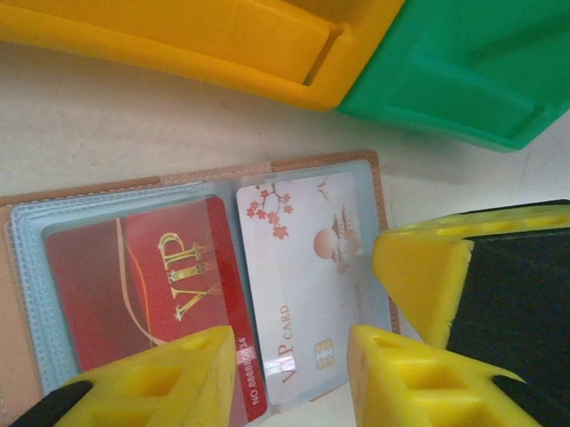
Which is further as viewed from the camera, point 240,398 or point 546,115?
point 546,115

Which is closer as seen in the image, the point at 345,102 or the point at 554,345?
the point at 554,345

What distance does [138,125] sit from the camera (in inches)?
4.75

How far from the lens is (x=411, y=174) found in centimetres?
18.7

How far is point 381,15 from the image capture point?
10.1 centimetres

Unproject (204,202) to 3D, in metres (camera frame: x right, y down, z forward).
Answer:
(-0.028, -0.004, 0.121)

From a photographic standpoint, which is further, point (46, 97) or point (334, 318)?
point (334, 318)

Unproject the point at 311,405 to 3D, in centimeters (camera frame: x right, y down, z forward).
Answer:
(1.1, 8.6, 15.5)

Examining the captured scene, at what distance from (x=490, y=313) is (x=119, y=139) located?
125 mm

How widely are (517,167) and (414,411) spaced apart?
0.239m

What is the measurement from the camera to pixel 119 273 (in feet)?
0.352

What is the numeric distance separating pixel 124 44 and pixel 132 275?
0.066 meters

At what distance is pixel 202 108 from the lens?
132 mm

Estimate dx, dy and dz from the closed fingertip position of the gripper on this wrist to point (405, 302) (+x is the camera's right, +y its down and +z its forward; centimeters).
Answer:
(3.7, -0.6, 1.9)

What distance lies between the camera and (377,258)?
0.126 m

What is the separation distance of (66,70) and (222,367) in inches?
4.03

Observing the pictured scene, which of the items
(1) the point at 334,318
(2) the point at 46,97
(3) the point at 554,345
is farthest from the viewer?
(1) the point at 334,318

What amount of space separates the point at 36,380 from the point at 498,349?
0.128 meters

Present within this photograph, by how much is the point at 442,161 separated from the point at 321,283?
0.354 feet

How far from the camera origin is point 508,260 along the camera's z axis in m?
0.090

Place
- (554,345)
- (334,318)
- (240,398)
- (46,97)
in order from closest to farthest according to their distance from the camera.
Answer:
(554,345) < (46,97) < (240,398) < (334,318)

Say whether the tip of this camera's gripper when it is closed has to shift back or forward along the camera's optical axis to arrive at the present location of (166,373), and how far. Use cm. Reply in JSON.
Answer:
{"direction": "back", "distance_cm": 2.2}

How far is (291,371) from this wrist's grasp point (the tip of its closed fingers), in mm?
56

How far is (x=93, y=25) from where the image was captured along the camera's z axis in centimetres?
8.1

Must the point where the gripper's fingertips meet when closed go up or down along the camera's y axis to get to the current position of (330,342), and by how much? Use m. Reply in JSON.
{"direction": "down", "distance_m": 0.021}

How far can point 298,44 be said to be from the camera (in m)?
0.104

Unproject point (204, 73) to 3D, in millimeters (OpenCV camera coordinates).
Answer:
(-23, -40, 101)
